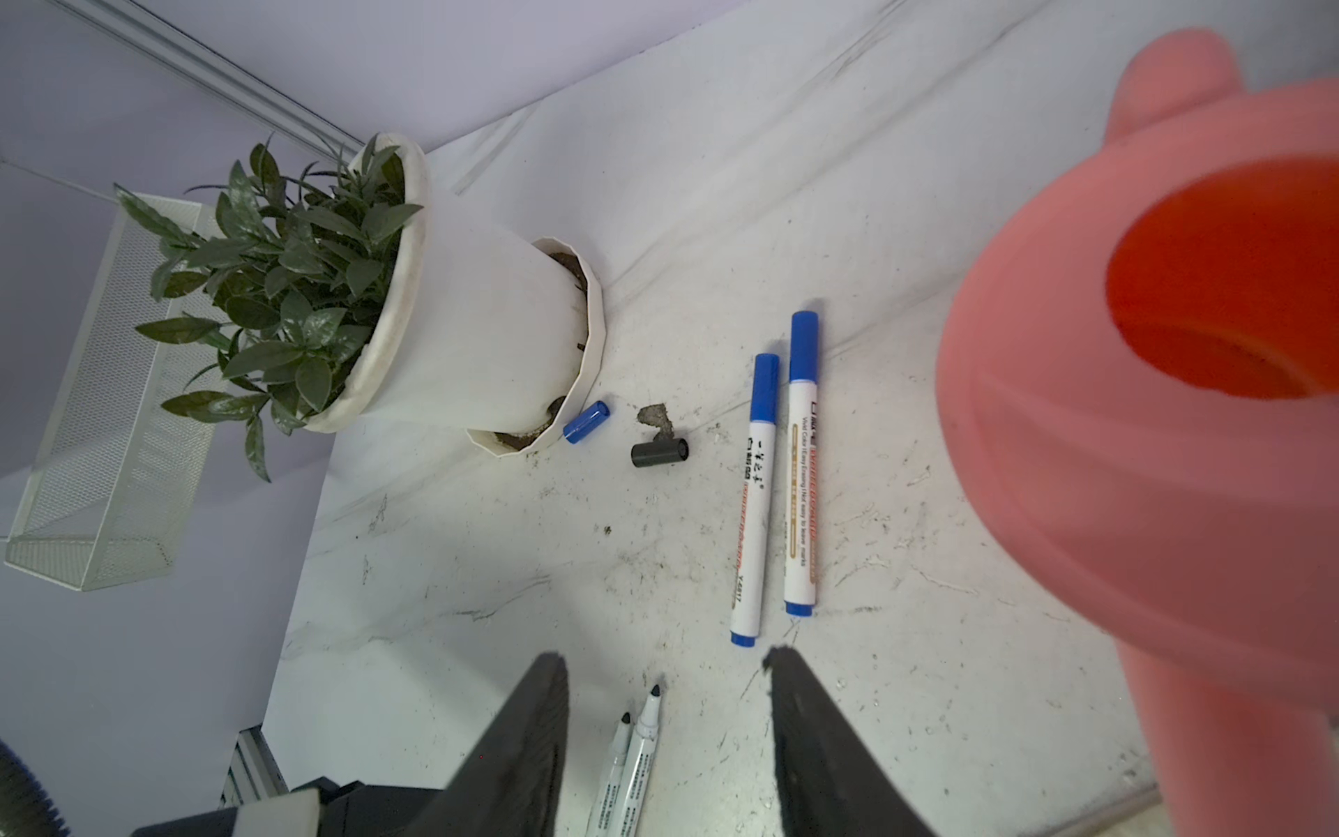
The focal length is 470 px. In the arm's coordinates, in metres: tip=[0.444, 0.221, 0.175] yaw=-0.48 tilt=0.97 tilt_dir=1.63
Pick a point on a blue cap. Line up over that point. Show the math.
Blue cap: pixel (806, 321)
Spot straight below the gripper: (859, 615)
Error right in the image ~ -0.003 m
Error up in the image ~ 0.130 m
Image right, in the arm's axes = (cos(yaw), sin(yaw)) = (cos(-0.48), sin(-0.48)) = (0.887, -0.462)
Image up, in the arm's axes = (-sin(yaw), cos(yaw)) = (0.462, 0.887)
Move = error right * image right + error up * image up = -0.003 * (0.887, -0.462) + 0.130 * (0.462, 0.887) = (0.057, 0.117) m
Target = tip + move = (0.444, 0.221) + (0.057, 0.117) = (0.501, 0.338) m
Distance to move = sqrt(0.057**2 + 0.117**2) = 0.130 m
Already lined up (within 0.02 m)? 0.130 >= 0.02, so no
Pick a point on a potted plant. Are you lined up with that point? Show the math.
Potted plant: pixel (388, 306)
Spot straight below the gripper: (859, 615)
Error right in the image ~ -0.157 m
Error up in the image ~ 0.130 m
Image right, in the arm's axes = (cos(yaw), sin(yaw)) = (cos(-0.48), sin(-0.48)) = (0.887, -0.462)
Image up, in the arm's axes = (-sin(yaw), cos(yaw)) = (0.462, 0.887)
Move = error right * image right + error up * image up = -0.157 * (0.887, -0.462) + 0.130 * (0.462, 0.887) = (-0.079, 0.188) m
Target = tip + move = (0.444, 0.221) + (-0.079, 0.188) = (0.365, 0.409) m
Distance to move = sqrt((-0.079)**2 + 0.188**2) = 0.204 m
Lined up (within 0.02 m)? 0.204 >= 0.02, so no
